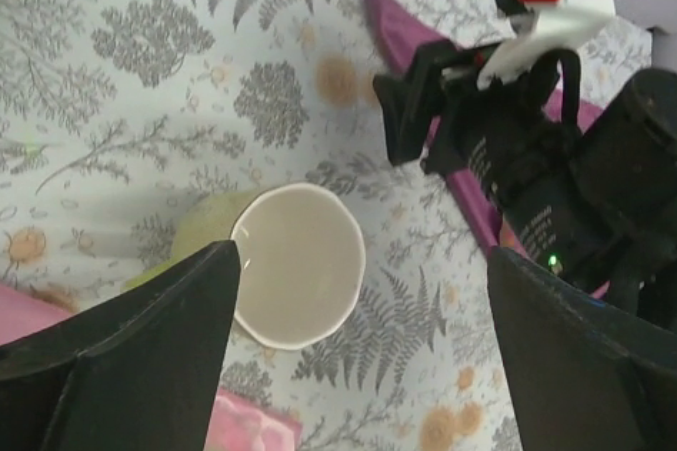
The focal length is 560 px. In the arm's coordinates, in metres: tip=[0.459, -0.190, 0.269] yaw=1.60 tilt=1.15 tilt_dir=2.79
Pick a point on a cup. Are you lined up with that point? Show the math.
Cup: pixel (299, 240)
Spot straight below the gripper: (109, 259)
Offset right in the image ~ 0.085 m
Offset up in the image ~ 0.012 m
Image right, in the arm's axes = (cos(yaw), sin(yaw)) = (cos(1.60), sin(1.60)) = (-0.029, 1.000)
Image up, in the arm's axes = (-sin(yaw), cos(yaw)) = (-1.000, -0.029)
Move = offset right * image right + offset up * image up = 0.085 * (-0.029, 1.000) + 0.012 * (-1.000, -0.029) = (-0.014, 0.085) m
New position = tip + move = (0.459, -0.190) + (-0.014, 0.085) = (0.445, -0.105) m
Distance to move = sqrt((-0.014)**2 + 0.085**2) = 0.086 m
Lined up (within 0.02 m)? 0.086 >= 0.02, so no
